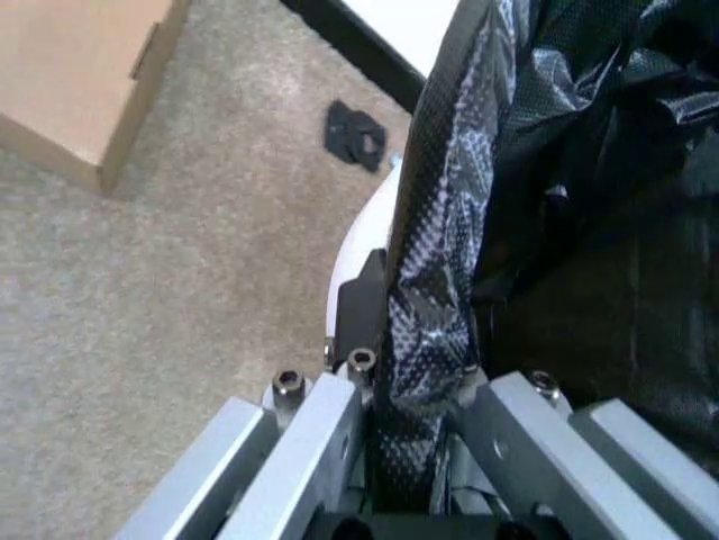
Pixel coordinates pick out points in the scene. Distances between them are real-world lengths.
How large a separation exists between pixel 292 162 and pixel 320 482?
39.1cm

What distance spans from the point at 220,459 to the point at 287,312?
13.07 inches

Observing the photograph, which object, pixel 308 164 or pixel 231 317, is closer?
pixel 231 317

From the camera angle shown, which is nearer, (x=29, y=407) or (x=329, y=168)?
(x=29, y=407)

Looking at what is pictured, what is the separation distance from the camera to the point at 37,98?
27.1 centimetres

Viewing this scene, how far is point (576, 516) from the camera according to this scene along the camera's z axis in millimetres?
61

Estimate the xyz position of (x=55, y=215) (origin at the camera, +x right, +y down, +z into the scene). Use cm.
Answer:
(-26.0, -3.6, 30.8)

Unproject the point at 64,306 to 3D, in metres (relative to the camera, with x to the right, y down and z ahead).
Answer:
(-0.246, 0.022, 0.301)

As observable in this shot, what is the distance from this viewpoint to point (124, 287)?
12.80 inches

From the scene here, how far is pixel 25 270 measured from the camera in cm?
29.2

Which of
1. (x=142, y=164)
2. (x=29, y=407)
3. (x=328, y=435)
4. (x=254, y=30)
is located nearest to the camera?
(x=328, y=435)

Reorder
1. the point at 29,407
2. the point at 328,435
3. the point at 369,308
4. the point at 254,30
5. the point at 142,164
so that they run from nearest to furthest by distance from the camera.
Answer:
1. the point at 328,435
2. the point at 369,308
3. the point at 29,407
4. the point at 142,164
5. the point at 254,30

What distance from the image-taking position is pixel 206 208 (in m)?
0.373

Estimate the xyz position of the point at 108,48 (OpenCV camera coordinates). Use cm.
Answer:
(-20.9, -13.9, 30.0)

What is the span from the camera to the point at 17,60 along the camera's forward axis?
26.9 cm

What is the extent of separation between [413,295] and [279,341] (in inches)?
12.67

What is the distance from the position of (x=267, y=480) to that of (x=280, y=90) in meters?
0.428

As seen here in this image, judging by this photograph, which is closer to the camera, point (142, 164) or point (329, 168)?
point (142, 164)

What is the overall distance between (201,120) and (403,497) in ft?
1.257

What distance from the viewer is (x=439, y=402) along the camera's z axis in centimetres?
8.6

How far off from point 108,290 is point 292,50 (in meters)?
0.295

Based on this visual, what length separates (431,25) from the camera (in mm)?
441

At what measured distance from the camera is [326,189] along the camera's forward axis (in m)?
0.450
